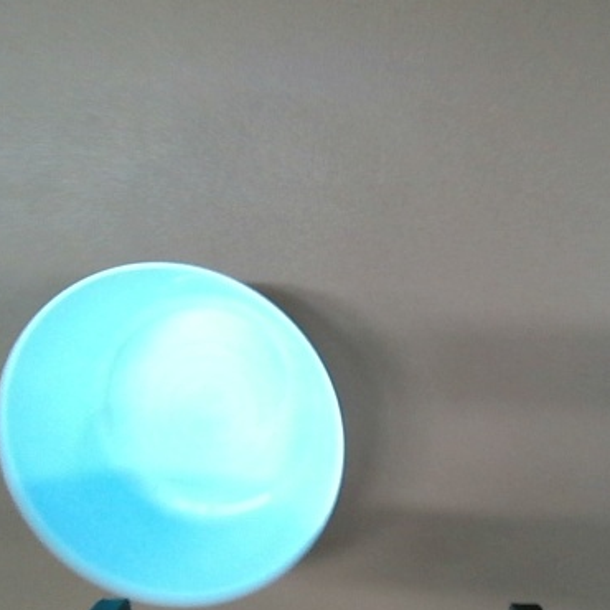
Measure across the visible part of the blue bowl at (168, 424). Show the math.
Physical span ≈ 12.5 cm
Edge pixels: (43, 309), (296, 562)
Span in the image = √((296 − 43)² + (562 − 309)²) = 358 px
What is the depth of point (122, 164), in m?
0.251
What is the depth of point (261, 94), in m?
0.244
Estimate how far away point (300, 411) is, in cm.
25.4
